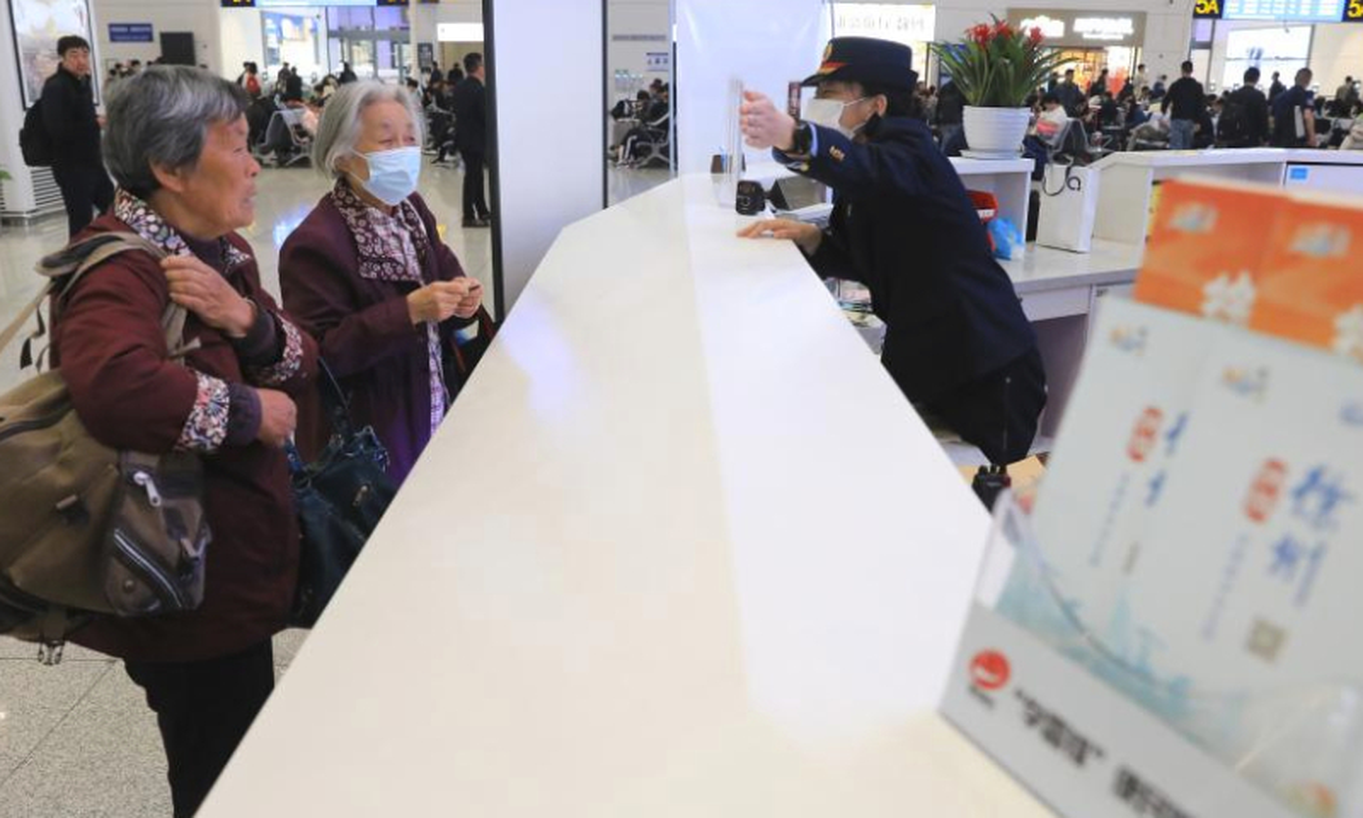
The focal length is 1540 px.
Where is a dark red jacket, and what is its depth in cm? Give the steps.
Pixel: (155, 423)
Endpoints: (111, 215), (244, 648)
Size in the image = √((244 − 111)² + (648 − 215)²) = 453 px
Real size ≈ 63.9 cm
Distance = focal length × real size / size in the image = 1540 × 63.9 / 453 = 217.2 cm
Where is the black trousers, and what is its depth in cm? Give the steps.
Pixel: (997, 409)
Endpoints: (956, 432), (1045, 380)
Size in the image = √((1045 − 956)² + (432 − 380)²) = 103 px
Real size ≈ 20.1 cm
Distance = focal length × real size / size in the image = 1540 × 20.1 / 103 = 300.5 cm
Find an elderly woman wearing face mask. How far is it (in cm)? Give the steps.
Pixel: (379, 278)
Endpoints: (358, 84), (399, 483)
Size in the image = √((399 − 358)² + (483 − 84)²) = 401 px
Real size ≈ 71.8 cm
Distance = focal length × real size / size in the image = 1540 × 71.8 / 401 = 275.7 cm
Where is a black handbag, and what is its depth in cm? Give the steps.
Pixel: (334, 505)
Endpoints: (314, 624), (334, 379)
Size in the image = √((334 − 314)² + (624 − 379)²) = 246 px
Real size ≈ 38.6 cm
Distance = focal length × real size / size in the image = 1540 × 38.6 / 246 = 241.6 cm
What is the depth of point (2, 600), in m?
2.071
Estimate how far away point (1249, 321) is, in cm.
128.6
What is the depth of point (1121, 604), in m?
1.321
